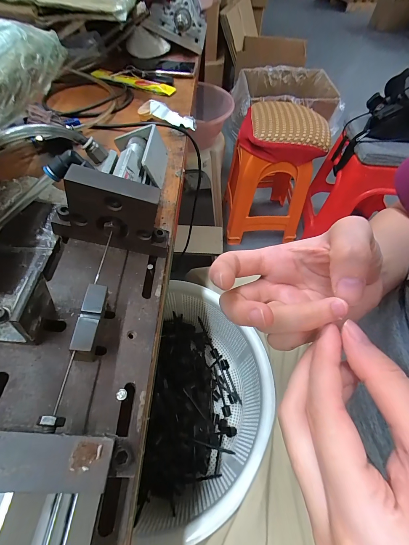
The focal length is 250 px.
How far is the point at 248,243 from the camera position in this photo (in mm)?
1225

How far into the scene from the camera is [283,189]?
134.8cm

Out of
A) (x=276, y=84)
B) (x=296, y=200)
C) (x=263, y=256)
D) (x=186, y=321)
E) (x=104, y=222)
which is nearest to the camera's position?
(x=263, y=256)

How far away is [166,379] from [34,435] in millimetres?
307

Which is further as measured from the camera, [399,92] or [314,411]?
[399,92]

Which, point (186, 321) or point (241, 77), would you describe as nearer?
point (186, 321)

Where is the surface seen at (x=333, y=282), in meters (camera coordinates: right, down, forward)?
(0.073, 0.006, 0.139)

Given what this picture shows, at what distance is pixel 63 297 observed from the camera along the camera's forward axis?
20.6cm

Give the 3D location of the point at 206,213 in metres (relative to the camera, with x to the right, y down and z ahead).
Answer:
(0.015, -0.388, 1.624)

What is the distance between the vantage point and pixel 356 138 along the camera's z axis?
0.856 metres

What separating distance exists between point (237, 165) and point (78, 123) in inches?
35.15

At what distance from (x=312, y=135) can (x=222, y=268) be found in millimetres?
919

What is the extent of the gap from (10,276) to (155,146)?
0.187 m

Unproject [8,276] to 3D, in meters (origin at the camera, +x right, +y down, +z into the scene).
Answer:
(-0.159, 0.003, 0.201)

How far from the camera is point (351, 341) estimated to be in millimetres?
123

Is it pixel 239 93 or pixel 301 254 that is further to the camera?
pixel 239 93

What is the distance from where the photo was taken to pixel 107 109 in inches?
18.25

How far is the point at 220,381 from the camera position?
0.463m

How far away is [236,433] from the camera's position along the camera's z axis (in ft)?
1.362

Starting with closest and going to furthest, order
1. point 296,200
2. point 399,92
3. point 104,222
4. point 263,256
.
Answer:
point 263,256 → point 104,222 → point 399,92 → point 296,200

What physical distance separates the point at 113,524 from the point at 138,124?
0.501 m

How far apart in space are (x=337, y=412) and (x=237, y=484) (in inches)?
11.44

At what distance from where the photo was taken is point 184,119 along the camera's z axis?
0.445 m
